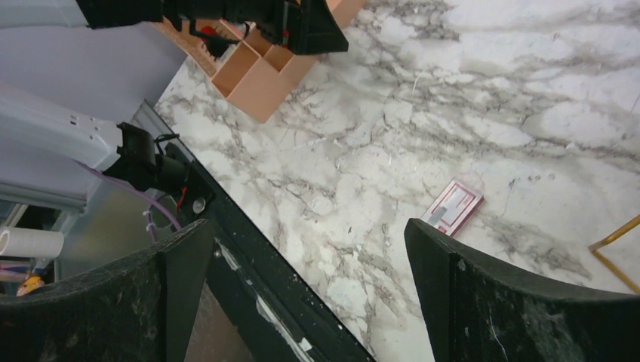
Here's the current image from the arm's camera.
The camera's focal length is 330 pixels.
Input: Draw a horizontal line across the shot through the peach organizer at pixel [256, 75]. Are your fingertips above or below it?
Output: below
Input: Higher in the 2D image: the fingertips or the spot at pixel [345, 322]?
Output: the fingertips
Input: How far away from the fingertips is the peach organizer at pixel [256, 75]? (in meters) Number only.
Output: 0.399
